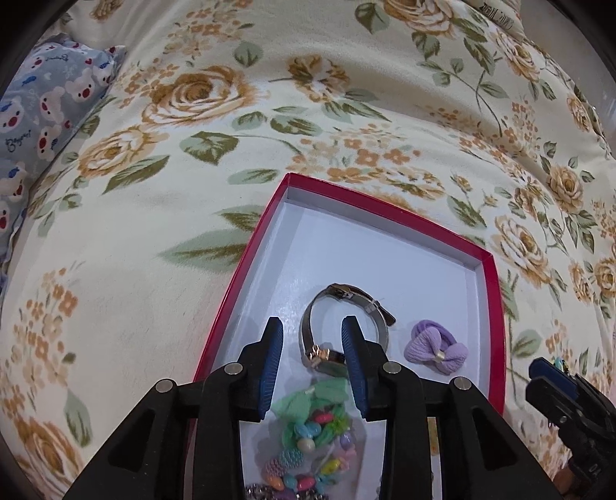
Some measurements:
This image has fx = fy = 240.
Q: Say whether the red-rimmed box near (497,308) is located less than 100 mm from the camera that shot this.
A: no
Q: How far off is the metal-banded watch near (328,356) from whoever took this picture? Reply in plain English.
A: The depth at the metal-banded watch near (328,356) is 126 mm.
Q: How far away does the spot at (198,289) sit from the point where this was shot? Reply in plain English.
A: The distance between the lens and the spot at (198,289) is 150 mm.
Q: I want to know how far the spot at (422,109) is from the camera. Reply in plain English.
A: Seen from the camera, the spot at (422,109) lies at a depth of 324 mm.
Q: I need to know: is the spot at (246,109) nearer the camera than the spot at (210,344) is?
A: no
